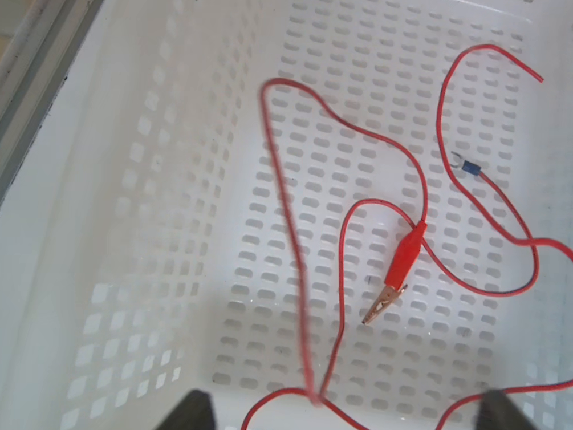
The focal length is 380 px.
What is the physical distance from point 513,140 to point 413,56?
0.293ft

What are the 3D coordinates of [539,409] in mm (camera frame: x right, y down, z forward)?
(144, 103, 202)

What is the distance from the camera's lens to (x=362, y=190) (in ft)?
0.803

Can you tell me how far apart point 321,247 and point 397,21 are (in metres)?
0.158

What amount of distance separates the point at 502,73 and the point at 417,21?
0.070 m

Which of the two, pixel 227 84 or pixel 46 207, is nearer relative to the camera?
pixel 227 84

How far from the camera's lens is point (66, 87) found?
0.263 meters

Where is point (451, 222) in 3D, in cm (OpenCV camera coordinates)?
(11.0, 0.5, 24.0)

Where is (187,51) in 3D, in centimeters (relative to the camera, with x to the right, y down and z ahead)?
(-4.5, -7.2, 18.5)

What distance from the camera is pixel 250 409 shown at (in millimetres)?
215

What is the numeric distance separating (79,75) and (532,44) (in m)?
0.308

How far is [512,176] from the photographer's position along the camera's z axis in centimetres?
24.0

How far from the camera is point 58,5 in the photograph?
1.022 ft

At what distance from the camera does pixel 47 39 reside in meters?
0.309

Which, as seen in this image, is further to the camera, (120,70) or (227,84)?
(227,84)

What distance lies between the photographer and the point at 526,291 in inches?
8.72

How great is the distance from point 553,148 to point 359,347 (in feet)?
0.562

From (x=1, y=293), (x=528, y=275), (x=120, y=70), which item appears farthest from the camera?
(x=1, y=293)

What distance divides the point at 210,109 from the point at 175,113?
3.1cm

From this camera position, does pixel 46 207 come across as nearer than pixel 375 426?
No

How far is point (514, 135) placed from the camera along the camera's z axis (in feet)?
0.796

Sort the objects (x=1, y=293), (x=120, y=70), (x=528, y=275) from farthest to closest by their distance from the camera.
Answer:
1. (x=1, y=293)
2. (x=528, y=275)
3. (x=120, y=70)

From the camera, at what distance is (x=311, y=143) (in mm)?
249
